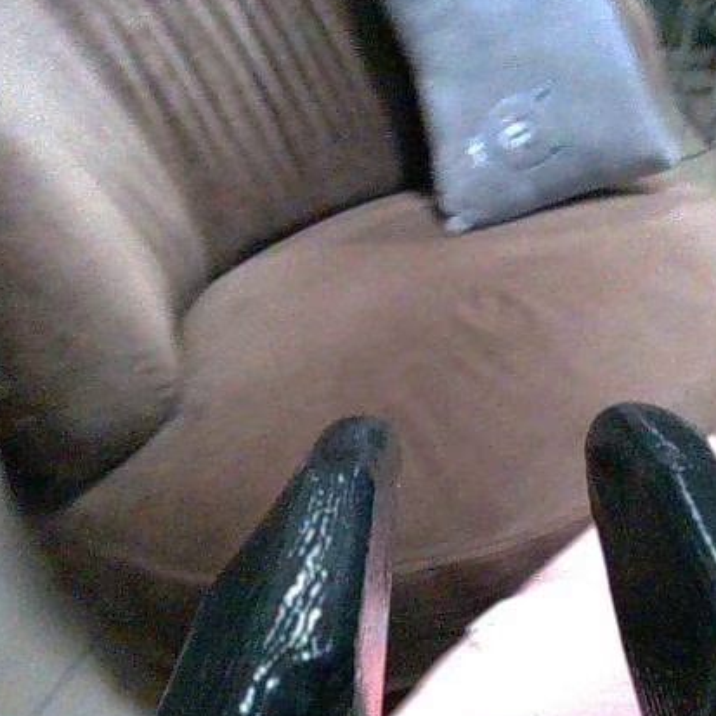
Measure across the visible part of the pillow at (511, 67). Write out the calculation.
Real span ≈ 23.0 cm
Endpoints: (420, 96), (627, 31)
Apparent span = √((627 - 420)² + (96 - 31)²) = 217 px
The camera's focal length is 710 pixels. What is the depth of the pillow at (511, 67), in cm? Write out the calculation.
Depth = focal length × real span / apparent span = 710 × 23.0 / 217 = 75.3 cm
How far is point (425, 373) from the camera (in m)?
0.530
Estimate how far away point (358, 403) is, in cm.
51.6
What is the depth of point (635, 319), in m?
0.578
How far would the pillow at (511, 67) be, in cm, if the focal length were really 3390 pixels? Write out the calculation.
Depth = focal length × real span / apparent span = 3390 × 23.0 / 217 = 359.3 cm
